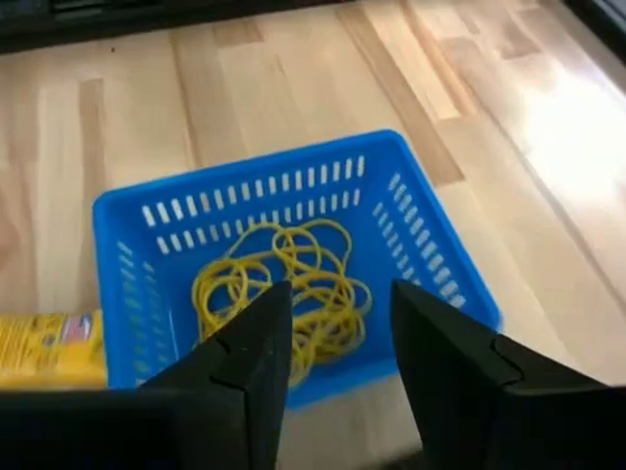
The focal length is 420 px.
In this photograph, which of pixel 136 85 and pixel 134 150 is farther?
pixel 136 85

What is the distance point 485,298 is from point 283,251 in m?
0.105

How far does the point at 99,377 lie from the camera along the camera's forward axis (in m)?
0.193

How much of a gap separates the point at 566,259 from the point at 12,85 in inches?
15.37

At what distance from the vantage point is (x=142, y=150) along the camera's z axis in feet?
0.908

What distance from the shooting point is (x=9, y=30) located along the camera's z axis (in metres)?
0.303

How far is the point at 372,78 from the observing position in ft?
1.050

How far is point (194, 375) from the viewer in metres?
0.062

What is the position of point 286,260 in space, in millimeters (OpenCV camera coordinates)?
(-15, 14, 230)

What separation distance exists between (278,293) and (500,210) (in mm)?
213

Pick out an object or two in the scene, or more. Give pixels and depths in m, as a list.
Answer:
- slotted blue plastic tray (433,272): 0.204 m

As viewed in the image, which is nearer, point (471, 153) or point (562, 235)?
point (562, 235)

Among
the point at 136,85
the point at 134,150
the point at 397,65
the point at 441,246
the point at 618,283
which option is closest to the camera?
the point at 441,246

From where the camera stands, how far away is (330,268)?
0.238m

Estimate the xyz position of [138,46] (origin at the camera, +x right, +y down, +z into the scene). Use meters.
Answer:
(-0.136, -0.147, 0.327)

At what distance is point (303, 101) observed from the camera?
1.004 ft

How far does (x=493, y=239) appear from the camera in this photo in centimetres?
25.6

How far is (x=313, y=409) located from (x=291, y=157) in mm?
122
